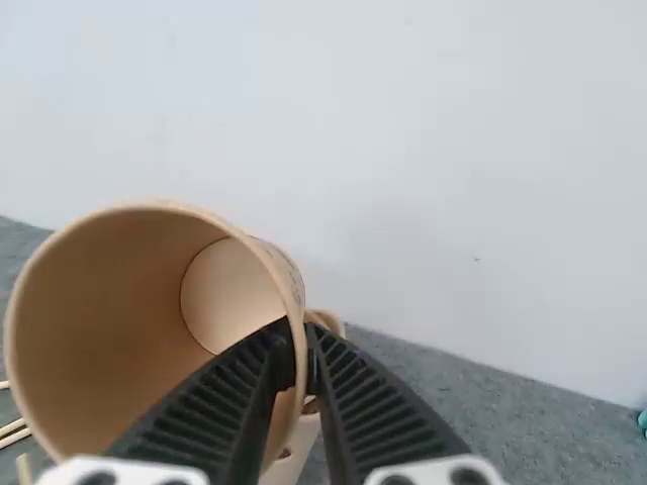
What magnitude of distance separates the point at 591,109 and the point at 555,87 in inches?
1.28

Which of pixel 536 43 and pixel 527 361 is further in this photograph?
pixel 527 361

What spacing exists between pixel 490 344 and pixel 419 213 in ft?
0.578

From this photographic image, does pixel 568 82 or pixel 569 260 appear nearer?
pixel 568 82

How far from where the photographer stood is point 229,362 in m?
0.109

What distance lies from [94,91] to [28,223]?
0.219 metres

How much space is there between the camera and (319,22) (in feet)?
1.165

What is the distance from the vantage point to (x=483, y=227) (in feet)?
1.369

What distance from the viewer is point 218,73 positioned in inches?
15.63

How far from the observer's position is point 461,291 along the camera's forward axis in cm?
46.5

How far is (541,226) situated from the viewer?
40.4 centimetres

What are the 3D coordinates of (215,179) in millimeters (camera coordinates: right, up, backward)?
(-119, 65, -464)

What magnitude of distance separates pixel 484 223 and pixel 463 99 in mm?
115

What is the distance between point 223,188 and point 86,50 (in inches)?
6.70

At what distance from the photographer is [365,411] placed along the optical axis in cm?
9.4

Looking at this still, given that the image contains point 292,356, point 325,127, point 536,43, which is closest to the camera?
point 292,356

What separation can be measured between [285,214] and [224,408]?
37.9cm

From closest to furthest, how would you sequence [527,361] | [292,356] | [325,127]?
[292,356] < [325,127] < [527,361]

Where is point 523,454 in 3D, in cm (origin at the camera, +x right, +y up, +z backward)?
(16.8, -18.6, -40.5)

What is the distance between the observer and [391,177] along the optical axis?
411mm

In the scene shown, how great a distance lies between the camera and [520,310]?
463mm

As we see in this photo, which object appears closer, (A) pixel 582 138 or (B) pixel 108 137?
(A) pixel 582 138

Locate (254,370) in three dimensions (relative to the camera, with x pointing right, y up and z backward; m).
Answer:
(-0.019, -0.031, -0.110)
